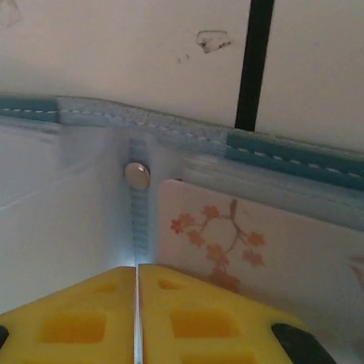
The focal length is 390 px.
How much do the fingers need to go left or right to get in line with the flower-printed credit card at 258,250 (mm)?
right 22

